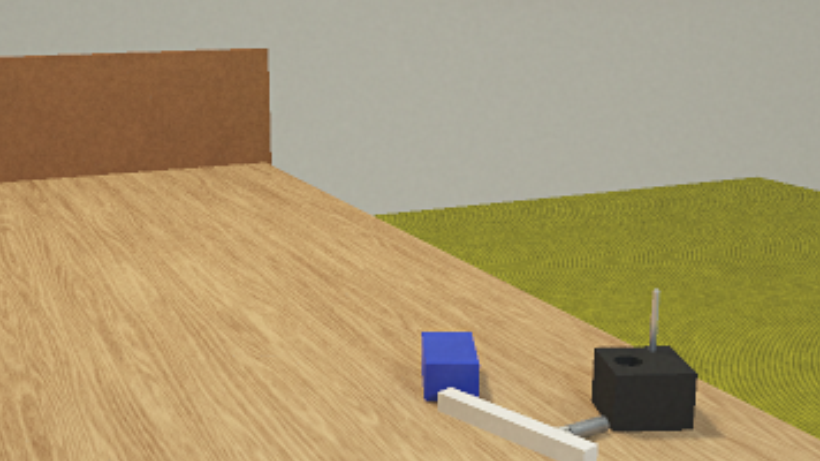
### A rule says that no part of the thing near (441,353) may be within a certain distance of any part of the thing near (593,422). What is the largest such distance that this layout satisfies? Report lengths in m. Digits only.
0.10

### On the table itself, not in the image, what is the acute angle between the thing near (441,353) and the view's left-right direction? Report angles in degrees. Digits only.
89

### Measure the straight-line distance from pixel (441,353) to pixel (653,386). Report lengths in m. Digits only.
0.19

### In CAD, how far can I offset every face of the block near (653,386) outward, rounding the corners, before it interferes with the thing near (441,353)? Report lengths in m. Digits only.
0.10

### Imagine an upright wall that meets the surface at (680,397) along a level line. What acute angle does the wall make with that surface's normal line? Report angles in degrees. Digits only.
90

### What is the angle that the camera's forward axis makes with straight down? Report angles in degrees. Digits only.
76

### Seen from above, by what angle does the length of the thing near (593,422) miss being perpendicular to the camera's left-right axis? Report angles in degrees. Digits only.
57

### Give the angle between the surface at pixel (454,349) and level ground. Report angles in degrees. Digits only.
0

